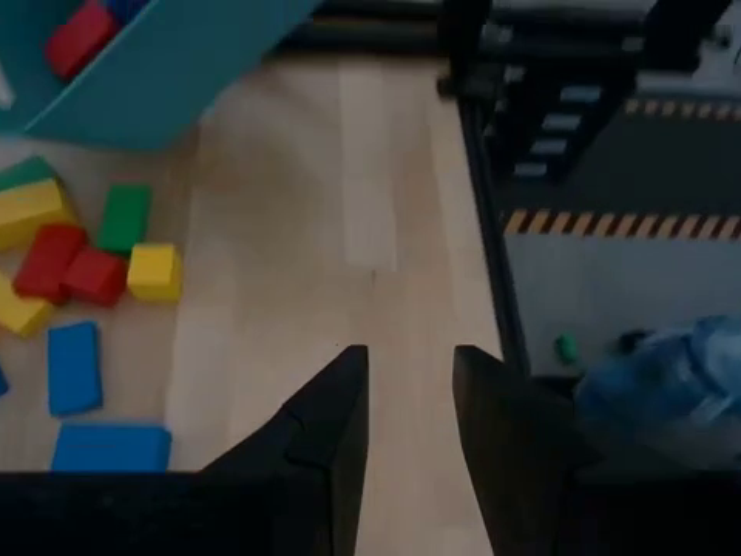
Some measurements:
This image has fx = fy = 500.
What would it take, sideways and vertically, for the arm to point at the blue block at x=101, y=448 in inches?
Left: 6.8in and down: 5.6in
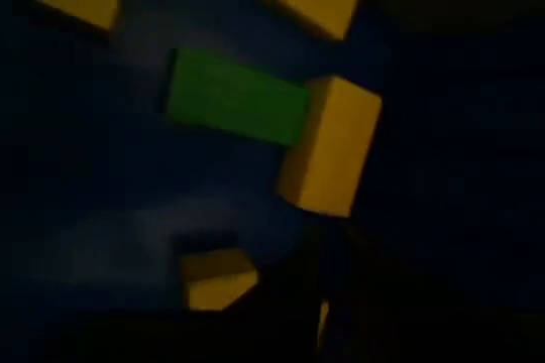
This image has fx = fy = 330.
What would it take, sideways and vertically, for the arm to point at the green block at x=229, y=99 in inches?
Left: 1.6in and up: 1.7in
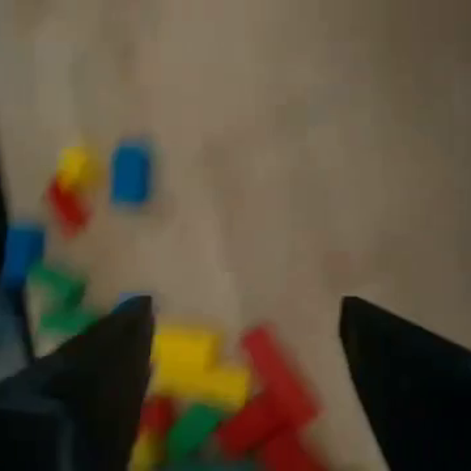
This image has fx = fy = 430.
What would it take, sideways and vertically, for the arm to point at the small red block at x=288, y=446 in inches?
Right: 2.4in and down: 9.4in
